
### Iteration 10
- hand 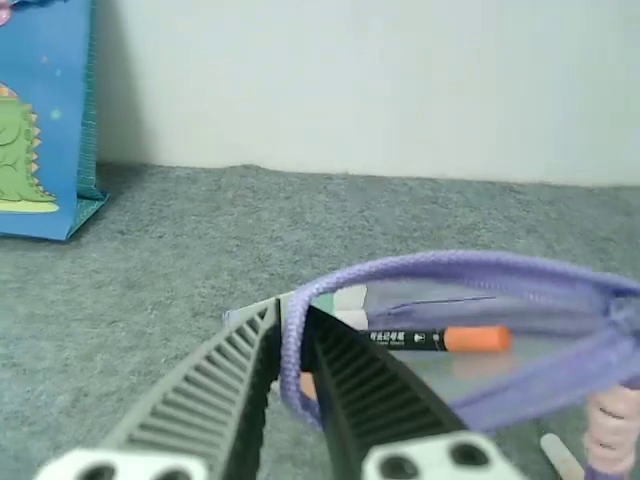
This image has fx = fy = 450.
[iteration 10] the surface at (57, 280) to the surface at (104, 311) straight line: 2.3 inches.

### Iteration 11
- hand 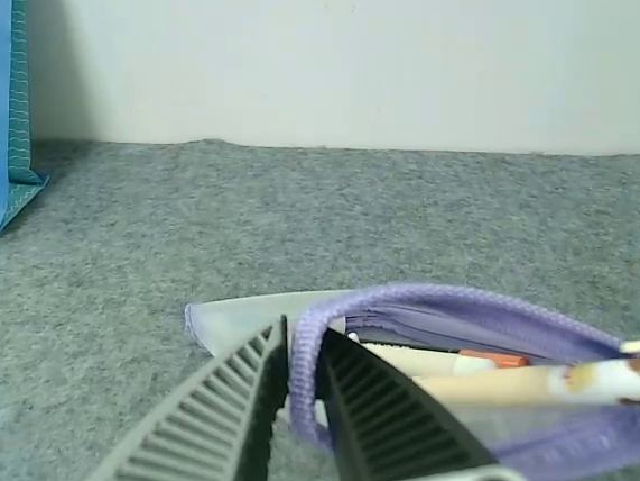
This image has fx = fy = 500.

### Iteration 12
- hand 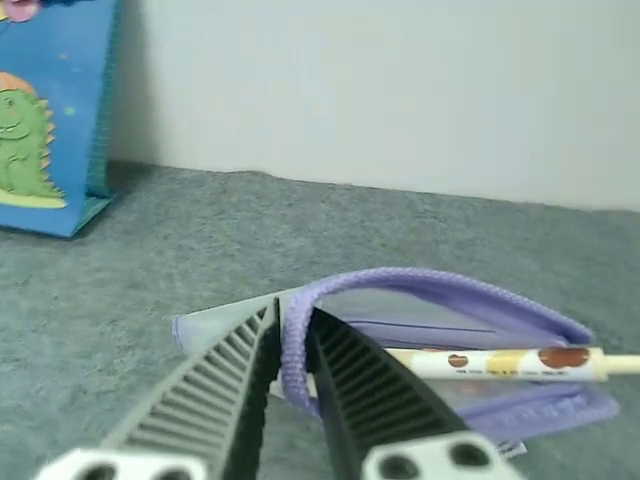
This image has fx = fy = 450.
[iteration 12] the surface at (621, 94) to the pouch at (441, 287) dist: 16.3 inches.
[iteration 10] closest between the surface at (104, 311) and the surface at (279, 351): The surface at (279, 351).
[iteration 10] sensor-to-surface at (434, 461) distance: 2.8 inches.
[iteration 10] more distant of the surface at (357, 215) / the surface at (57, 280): The surface at (357, 215).
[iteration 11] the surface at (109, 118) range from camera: 19.4 inches.
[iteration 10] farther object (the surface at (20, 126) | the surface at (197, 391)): The surface at (20, 126).
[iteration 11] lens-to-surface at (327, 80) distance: 18.4 inches.
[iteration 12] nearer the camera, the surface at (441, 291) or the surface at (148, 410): The surface at (148, 410).
